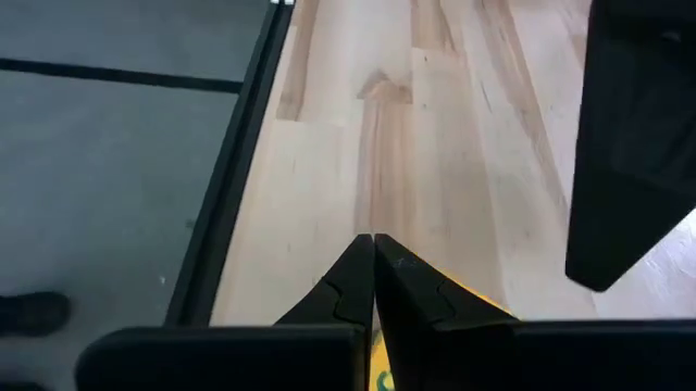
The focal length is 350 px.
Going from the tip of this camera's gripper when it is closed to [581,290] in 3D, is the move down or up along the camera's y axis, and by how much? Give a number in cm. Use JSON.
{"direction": "down", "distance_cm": 3.0}

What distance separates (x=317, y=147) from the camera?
0.706ft

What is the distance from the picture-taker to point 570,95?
0.256 metres

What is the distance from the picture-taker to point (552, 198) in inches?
8.21

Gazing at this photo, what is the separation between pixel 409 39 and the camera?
27.5 centimetres

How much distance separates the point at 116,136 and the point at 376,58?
3.887ft

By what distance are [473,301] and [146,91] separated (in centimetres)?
145.4

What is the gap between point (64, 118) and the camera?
116.7cm

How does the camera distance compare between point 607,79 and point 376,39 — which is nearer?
point 607,79

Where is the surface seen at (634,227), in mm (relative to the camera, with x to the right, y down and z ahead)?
(81, 9, 98)

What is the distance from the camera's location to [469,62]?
0.266 meters

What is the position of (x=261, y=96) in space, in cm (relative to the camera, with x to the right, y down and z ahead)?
(-5.5, -6.5, 23.3)

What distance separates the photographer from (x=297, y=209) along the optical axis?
7.60 inches

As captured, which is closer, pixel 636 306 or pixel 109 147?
pixel 636 306

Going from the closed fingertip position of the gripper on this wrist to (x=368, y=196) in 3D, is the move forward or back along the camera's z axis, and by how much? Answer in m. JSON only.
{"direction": "forward", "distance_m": 0.091}

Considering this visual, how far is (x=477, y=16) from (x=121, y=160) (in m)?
1.155

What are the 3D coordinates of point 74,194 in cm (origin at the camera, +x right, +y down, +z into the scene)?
(-79.4, -0.2, 103.2)

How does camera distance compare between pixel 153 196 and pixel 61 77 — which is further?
pixel 61 77

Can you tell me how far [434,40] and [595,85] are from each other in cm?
20.4

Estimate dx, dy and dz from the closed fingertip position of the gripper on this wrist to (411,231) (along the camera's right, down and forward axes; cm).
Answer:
(2.5, 0.1, 8.2)

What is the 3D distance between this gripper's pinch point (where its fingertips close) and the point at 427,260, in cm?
8.3

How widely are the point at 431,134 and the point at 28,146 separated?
4.479 ft

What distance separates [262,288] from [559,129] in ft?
0.704

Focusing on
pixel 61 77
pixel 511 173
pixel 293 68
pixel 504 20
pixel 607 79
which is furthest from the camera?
pixel 61 77

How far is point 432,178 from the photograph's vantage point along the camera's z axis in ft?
0.687

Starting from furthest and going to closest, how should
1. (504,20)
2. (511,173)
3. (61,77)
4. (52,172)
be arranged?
(61,77) > (52,172) > (504,20) > (511,173)

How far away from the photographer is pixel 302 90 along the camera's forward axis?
0.783 ft
